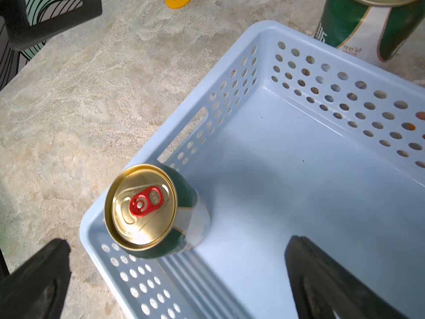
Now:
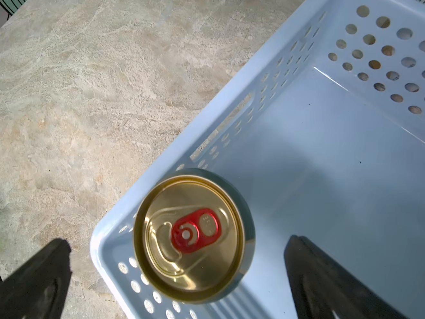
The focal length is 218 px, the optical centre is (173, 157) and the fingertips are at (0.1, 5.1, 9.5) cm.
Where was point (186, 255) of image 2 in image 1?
[139, 219]
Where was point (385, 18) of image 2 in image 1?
[295, 50]
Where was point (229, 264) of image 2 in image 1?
[167, 224]
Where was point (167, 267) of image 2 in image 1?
[127, 229]
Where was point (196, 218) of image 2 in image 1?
[147, 193]
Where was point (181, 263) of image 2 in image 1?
[136, 225]
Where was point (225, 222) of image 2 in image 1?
[166, 194]
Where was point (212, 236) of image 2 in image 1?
[157, 204]
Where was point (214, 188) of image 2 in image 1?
[160, 172]
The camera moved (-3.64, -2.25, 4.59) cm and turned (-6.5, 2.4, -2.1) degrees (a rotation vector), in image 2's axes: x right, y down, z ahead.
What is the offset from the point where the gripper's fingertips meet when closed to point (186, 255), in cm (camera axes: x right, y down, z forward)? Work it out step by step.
In image 1: (139, 219)
Lens distortion: small
With the camera's turn undone = (139, 219) rotated by (6.5, -2.4, 2.1) degrees = (129, 192)
Parallax in y = 192 - 255 = -63 px
Pixels from centre = 192 - 157 = 35 px
Depth = (focal length * move down - pixels from centre * move ahead) / parallax = (218 * (-2.25) - 35 * 4.59) / (-63) = (-490.5 - 160.65) / (-63) = -651.15 / (-63) = 10.3 cm
Right of the camera ≈ 0.6 cm
Down from the camera ≈ 4.3 cm
Offset = (right, down, depth) - fingertips = (0.6, 4.3, 10.3) - (0.1, 5.1, 9.5) = (0.5, -0.8, 0.8) cm
Between the fingers? maybe
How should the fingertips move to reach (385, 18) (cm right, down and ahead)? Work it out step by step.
In image 1: (295, 50)
Lens distortion: small
With the camera's turn undone = (295, 50) rotated by (6.5, -2.4, 2.1) degrees = (295, 25)
Parallax in x = 295 - 385 = -90 px
Pixels from centre = 295 - 173 = 122 px
Depth = (focal length * move right - pixels from centre * move ahead) / parallax = (218 * (-3.64) - 122 * 4.59) / (-90) = (-793.52 - 559.98) / (-90) = -1353.5 / (-90) = 15.0 cm
Right of the camera ≈ 14.7 cm
Down from the camera ≈ -9.0 cm
Offset = (right, down, depth) - fingertips = (14.7, -9.0, 15.0) - (0.1, 5.1, 9.5) = (14.6, -14.1, 5.5) cm
Between the fingers? no
